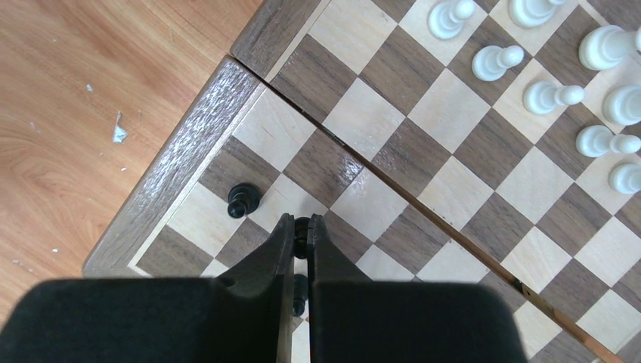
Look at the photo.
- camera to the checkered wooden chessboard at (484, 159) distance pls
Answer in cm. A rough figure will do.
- about 16 centimeters
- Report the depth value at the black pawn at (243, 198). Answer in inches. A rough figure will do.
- about 6 inches
